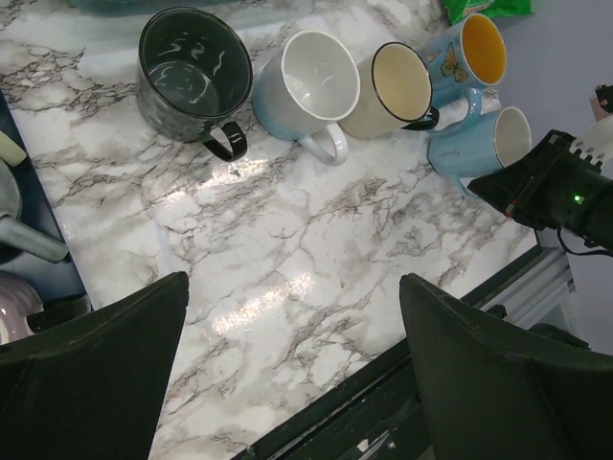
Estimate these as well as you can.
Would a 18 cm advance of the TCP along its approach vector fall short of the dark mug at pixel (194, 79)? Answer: yep
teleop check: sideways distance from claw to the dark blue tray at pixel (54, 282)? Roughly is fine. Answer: Looks like 21 cm to the left.
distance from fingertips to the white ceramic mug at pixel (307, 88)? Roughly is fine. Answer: 34 cm, roughly.
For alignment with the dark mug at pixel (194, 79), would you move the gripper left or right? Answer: The dark mug at pixel (194, 79)? left.
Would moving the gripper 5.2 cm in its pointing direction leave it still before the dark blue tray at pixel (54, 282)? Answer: yep
